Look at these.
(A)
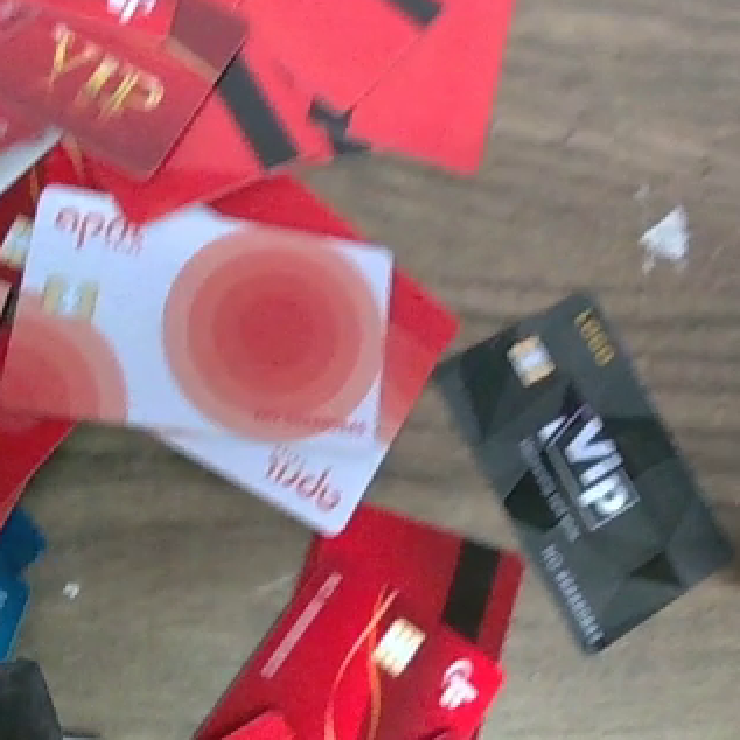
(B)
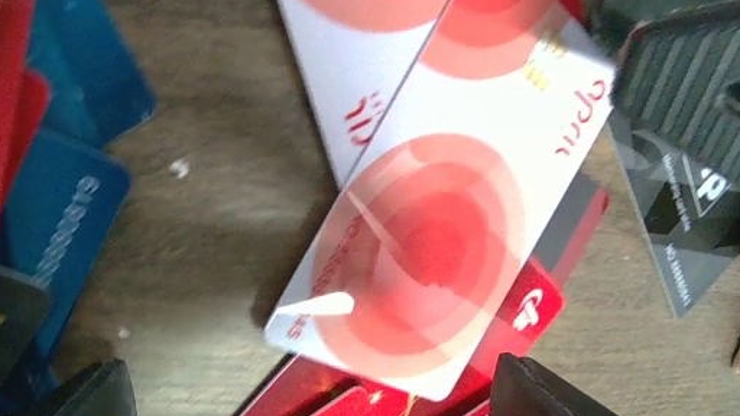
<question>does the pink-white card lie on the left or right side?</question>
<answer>right</answer>
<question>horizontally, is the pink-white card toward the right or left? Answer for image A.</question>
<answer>left</answer>
